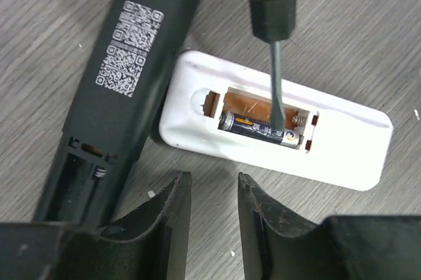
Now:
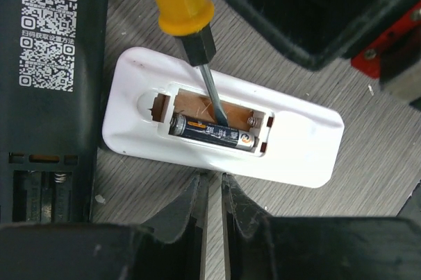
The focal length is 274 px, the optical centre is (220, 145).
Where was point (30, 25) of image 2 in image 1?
[119, 36]
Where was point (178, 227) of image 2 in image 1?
on the gripper
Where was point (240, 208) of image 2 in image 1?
on the gripper
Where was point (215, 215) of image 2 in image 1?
hidden
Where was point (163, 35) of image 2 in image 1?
[222, 52]
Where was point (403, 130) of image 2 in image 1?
out of view
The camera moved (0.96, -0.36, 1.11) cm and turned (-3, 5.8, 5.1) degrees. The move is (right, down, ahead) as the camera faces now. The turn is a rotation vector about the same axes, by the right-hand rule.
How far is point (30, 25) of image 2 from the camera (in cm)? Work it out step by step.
In image 1: (119, 36)
Lens distortion: small
With the camera's turn undone = (119, 36) rotated by (3, -5.8, -5.1) degrees = (73, 25)
Parallax in x = 73 − 30 = 43 px
Pixels from centre = 73 − 220 = -147 px
Depth = (focal length × move right − pixels from centre × move ahead) / parallax = (274 × 0.96 − (-147) × 1.11) / 43 = (263.04 − (-163.17)) / 43 = 426.21 / 43 = 9.9 cm
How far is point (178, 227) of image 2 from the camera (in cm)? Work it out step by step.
In image 1: it moves with the camera, so can't triangulate
Depth by eye ≈ 7.4 cm
